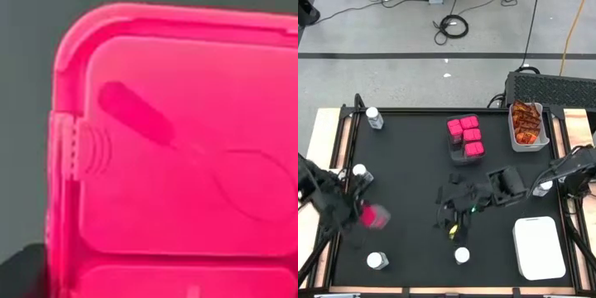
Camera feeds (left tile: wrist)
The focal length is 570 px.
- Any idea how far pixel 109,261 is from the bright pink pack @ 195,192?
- 1.8cm or so.
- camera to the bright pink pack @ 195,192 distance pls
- Roughly 9.2cm from the viewpoint.
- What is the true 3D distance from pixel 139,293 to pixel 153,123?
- About 2.8cm.
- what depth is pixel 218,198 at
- I'd estimate 9.2cm.
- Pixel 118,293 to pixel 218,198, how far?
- Estimated: 2.3cm.
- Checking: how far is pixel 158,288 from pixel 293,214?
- Approximately 2.5cm.
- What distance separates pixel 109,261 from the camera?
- About 9.2cm from the camera.
